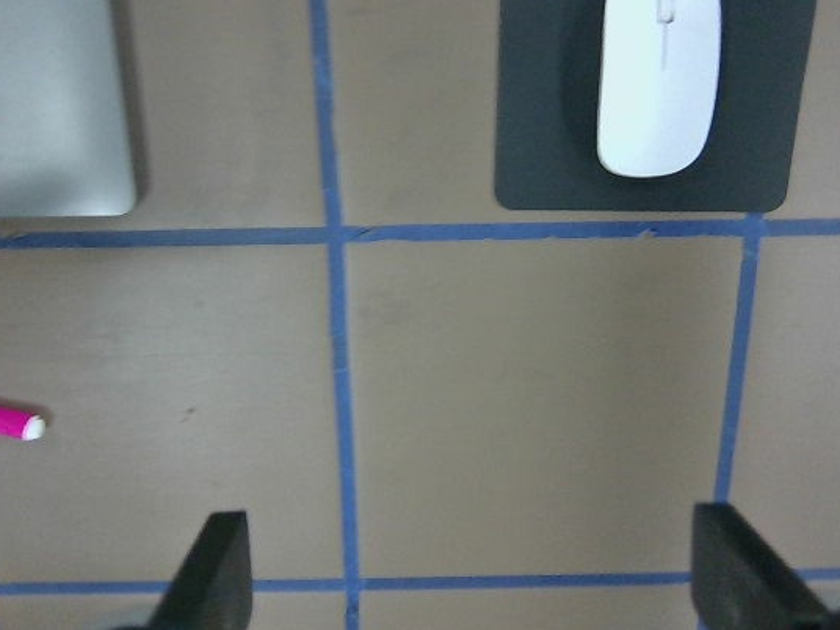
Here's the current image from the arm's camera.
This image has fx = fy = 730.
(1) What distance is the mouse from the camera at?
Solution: 361 mm.
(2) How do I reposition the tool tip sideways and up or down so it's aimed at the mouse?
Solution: 111 mm to the right / 143 mm up.
